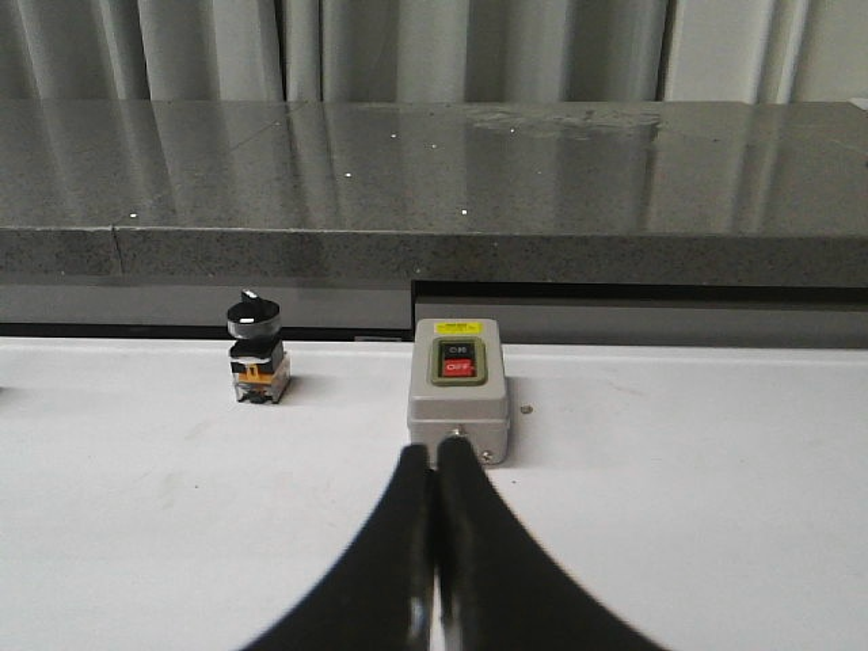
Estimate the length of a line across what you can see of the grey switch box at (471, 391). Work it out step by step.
True size ≈ 5.5 cm
Endpoints: (410, 391), (506, 391)
Size in pixels = 506 - 410 = 96 px
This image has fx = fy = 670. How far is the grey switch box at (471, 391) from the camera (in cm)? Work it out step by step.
Depth = focal length · true size / size in pixels = 670 · 5.5 / 96 = 38.4 cm
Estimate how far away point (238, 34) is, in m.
1.033
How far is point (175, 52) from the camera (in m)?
1.070
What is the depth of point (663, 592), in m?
0.317
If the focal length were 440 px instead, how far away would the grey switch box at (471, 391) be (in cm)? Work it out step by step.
Depth = focal length · true size / size in pixels = 440 · 5.5 / 96 = 25.2 cm
